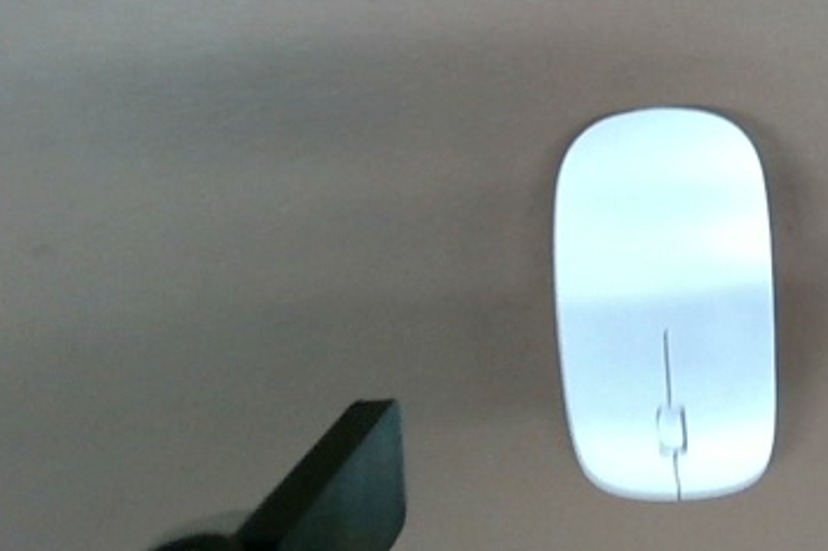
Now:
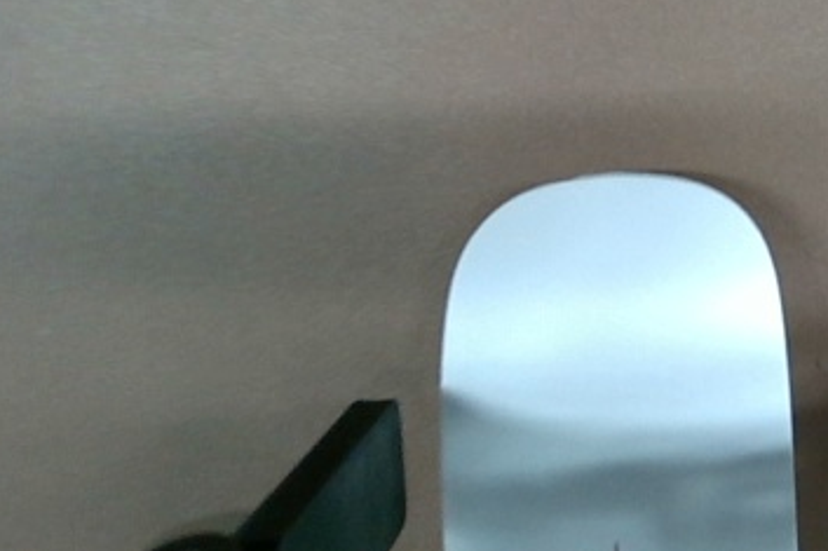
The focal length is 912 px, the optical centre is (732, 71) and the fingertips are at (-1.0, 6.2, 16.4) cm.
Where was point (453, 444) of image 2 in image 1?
[562, 292]
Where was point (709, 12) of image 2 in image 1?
[719, 0]
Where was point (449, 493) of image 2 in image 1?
[562, 321]
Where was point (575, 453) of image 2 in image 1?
[639, 285]
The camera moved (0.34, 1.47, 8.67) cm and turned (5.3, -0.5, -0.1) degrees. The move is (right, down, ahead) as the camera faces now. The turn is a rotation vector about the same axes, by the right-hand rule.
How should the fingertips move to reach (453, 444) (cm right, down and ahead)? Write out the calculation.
Same point in image 1: (562, 292)
Lens distortion: small
With the camera's turn undone = (562, 292) rotated by (-5.3, 0.5, 0.1) degrees = (565, 383)
Parallax in x = 565 - 453 = 112 px
Pixels from centre = 565 - 732 = -167 px
Depth = (focal length * move right - pixels from centre * move ahead) / parallax = (912 * 0.34 - (-167) * 8.67) / 112 = (310.08 - (-1447.89)) / 112 = 1757.97 / 112 = 15.7 cm
Right of the camera = (x - centre x) * depth / focal length = (453 - 732) * 15.7 / 912 = -4.8 cm
Down from the camera = (y - centre y) * depth / focal length = (444 - 71) * 15.7 / 912 = 6.4 cm
Offset = (right, down, depth) - fingertips = (-4.8, 6.4, 15.7) - (-1.0, 6.2, 16.4) = (-3.8, 0.2, -0.7) cm
Between the fingers? maybe
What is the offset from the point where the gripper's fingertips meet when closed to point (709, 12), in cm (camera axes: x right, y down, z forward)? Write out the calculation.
Same point in image 1: (719, 0)
Lens distortion: small
With the camera's turn undone = (719, 0) rotated by (-5.3, 0.5, 0.1) degrees = (727, 84)
Parallax in y = 84 - 12 = 72 px
Pixels from centre = 84 - 71 = 13 px
Depth = (focal length * move down - pixels from centre * move ahead) / parallax = (912 * 1.47 - 13 * 8.67) / 72 = (1340.64 - 112.71) / 72 = 1227.93 / 72 = 17.1 cm
Right of the camera = (x - centre x) * depth / focal length = (709 - 732) * 17.1 / 912 = -0.4 cm
Down from the camera = (y - centre y) * depth / focal length = (12 - 71) * 17.1 / 912 = -1.1 cm
Offset = (right, down, depth) - fingertips = (-0.4, -1.1, 17.1) - (-1.0, 6.2, 16.4) = (0.6, -7.3, 0.7) cm
Between the fingers? no
